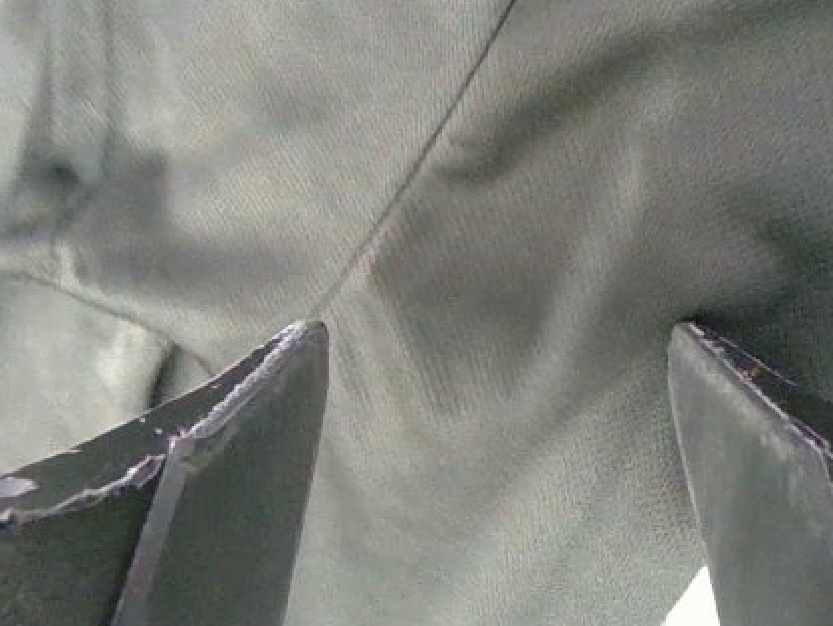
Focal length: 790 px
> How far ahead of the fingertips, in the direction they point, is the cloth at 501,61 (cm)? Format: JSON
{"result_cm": 4.3}
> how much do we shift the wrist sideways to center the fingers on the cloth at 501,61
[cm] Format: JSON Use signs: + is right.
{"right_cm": 0.1}
